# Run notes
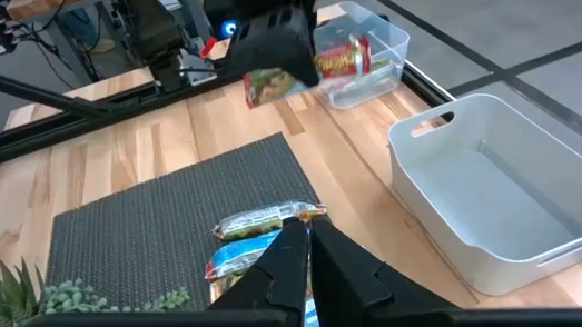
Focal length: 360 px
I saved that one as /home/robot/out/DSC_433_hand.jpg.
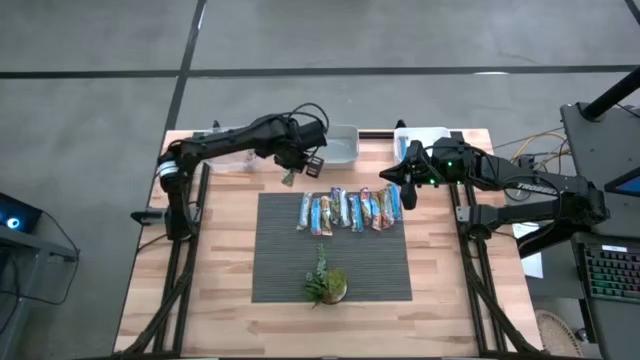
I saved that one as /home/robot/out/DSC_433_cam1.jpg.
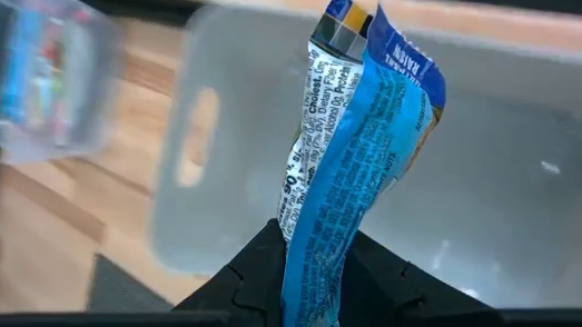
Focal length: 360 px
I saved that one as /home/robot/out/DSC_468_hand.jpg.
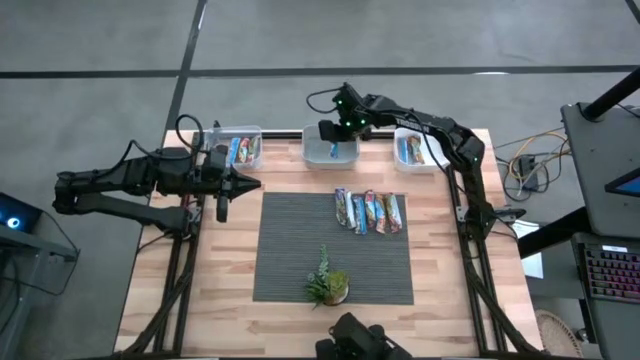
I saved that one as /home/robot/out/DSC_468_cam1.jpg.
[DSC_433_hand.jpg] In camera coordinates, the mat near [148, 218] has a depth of 483 mm.
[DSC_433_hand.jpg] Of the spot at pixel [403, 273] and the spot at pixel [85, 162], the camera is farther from the spot at pixel [85, 162].
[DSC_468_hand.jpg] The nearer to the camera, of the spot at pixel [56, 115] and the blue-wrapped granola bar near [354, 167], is the blue-wrapped granola bar near [354, 167].
